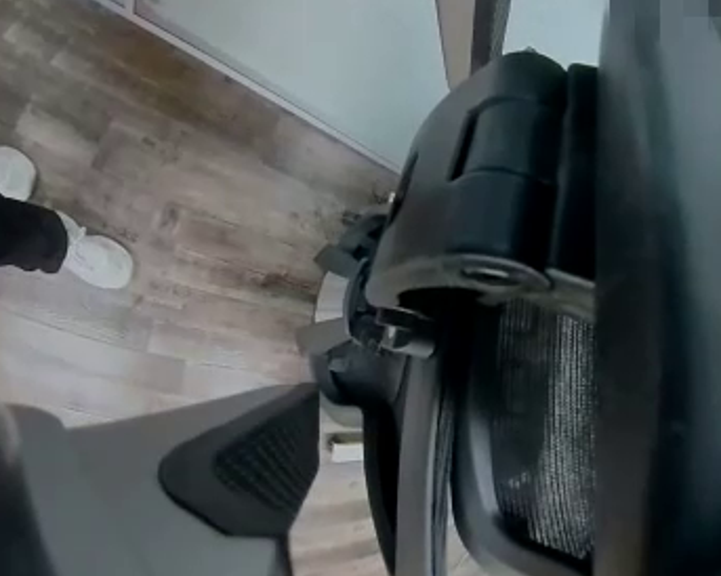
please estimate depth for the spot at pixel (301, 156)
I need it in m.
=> Somewhere near 1.085 m.
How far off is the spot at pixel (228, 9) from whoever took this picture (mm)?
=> 687 mm, roughly.
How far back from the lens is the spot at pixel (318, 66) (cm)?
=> Around 84.2 cm.
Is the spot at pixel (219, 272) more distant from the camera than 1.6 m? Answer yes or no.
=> no
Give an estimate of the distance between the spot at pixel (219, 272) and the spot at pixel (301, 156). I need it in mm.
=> Looks like 460 mm.
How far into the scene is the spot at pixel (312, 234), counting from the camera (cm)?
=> Approximately 113.1 cm.
